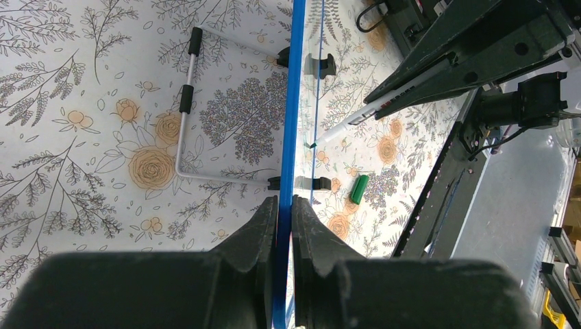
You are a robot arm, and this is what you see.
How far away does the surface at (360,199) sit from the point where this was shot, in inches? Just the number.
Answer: 15.8
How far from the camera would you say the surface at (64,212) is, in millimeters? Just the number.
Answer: 234
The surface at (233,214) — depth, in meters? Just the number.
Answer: 0.311
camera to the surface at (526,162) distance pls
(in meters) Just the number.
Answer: 0.729
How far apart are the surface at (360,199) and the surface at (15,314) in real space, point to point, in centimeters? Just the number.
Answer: 39.0
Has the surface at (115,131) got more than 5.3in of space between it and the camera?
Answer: yes
